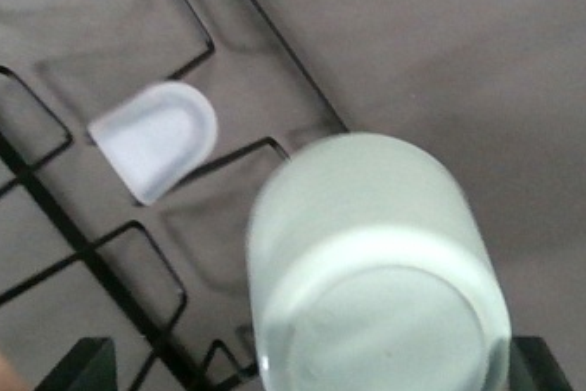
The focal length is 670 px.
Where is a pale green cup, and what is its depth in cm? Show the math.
Position in the image: (377, 301)
Opposite edges: (251, 316), (498, 285)
Size in the image = √((498 - 251)² + (316 - 285)²) = 249 px
Actual size ≈ 5.4 cm
Depth = focal length × actual size / size in the image = 670 × 5.4 / 249 = 14.5 cm
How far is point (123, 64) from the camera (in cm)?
29.4
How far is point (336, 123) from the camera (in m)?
0.30
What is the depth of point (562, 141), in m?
0.30
